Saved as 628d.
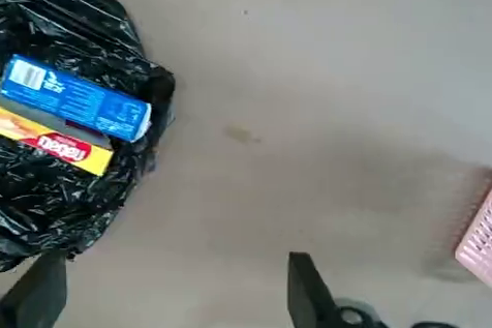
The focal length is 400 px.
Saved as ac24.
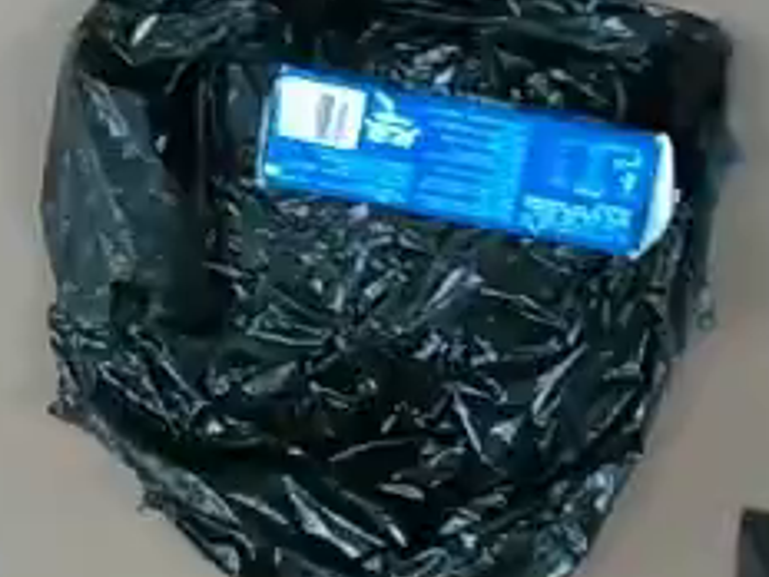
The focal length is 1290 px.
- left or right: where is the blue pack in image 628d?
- left
